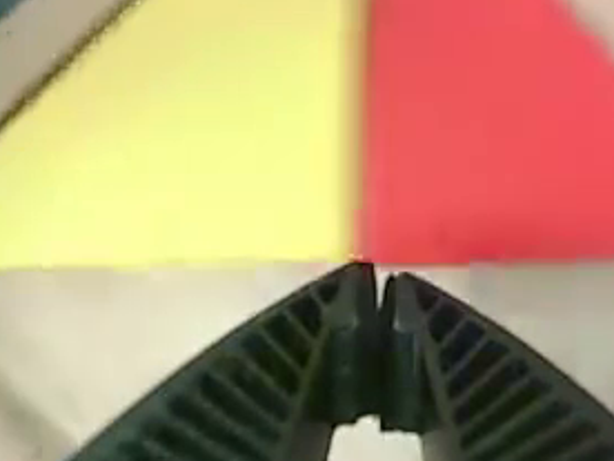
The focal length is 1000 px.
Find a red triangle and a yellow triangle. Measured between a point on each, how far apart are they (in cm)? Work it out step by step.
Red triangle: pixel (515, 148), depth ≈ 15.1 cm
Yellow triangle: pixel (194, 139), depth ≈ 14.7 cm
Gap in the image plane ≈ 4.7 cm
Depth gap = 15.1 − 14.7 = 0.4 cm
Total distance = √(gap in the image plane² + depth gap²) = √(4.7² + 0.4²) = 4.7 cm
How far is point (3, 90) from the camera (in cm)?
14.3
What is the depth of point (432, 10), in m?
0.149
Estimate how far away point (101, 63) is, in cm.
14.5
